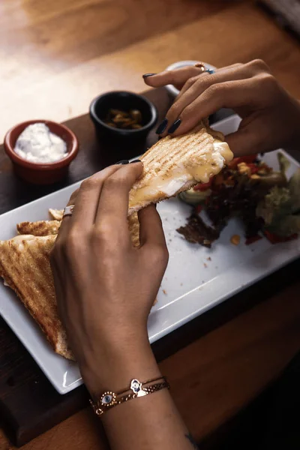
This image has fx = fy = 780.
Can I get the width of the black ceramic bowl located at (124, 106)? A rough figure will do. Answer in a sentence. Side to side, the width of the black ceramic bowl located at (124, 106) is about 7 cm.
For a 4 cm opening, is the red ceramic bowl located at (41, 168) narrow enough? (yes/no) No
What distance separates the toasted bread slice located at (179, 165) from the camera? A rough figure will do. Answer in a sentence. In this image, the depth of the toasted bread slice located at (179, 165) is roughly 67 cm.
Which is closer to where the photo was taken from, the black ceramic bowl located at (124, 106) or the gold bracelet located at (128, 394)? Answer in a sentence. Between the black ceramic bowl located at (124, 106) and the gold bracelet located at (128, 394), the one closer to the camera is the gold bracelet.
